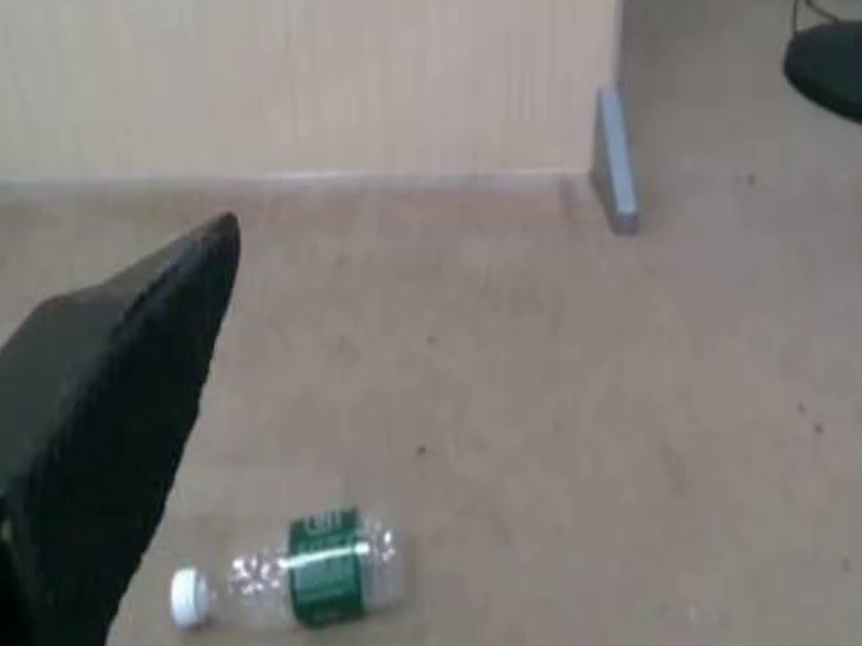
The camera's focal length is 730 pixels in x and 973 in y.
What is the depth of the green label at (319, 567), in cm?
55.3
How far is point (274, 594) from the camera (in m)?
0.562
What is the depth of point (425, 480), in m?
0.653
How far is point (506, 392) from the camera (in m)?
0.742
